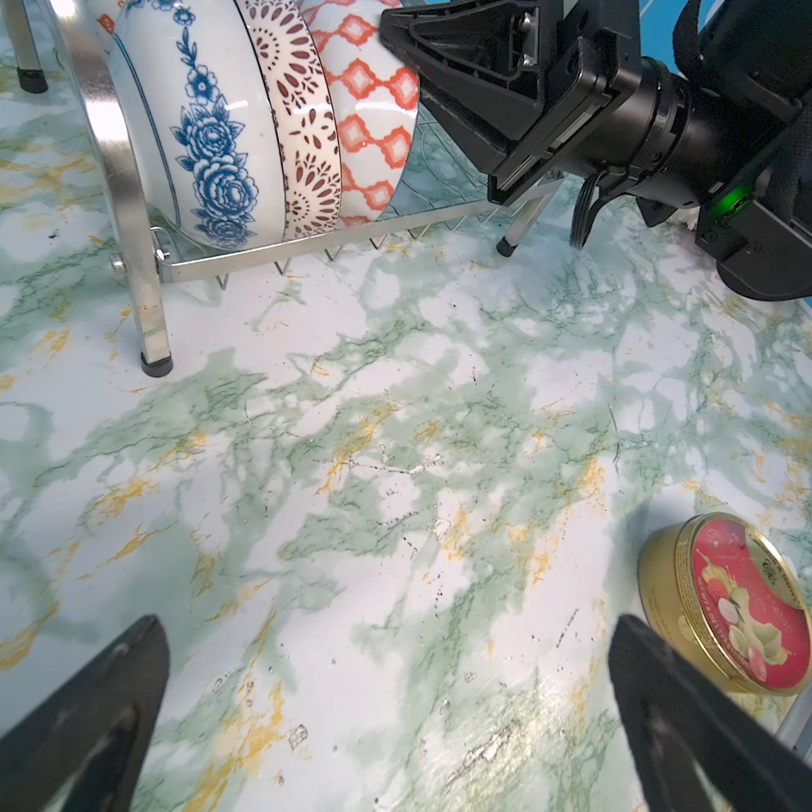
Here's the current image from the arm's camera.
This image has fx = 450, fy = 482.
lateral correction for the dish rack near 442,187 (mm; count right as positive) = 61
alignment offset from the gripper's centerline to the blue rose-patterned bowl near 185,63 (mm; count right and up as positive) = -74, 111
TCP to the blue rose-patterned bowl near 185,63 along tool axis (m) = 0.14
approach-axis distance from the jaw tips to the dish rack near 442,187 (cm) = 41
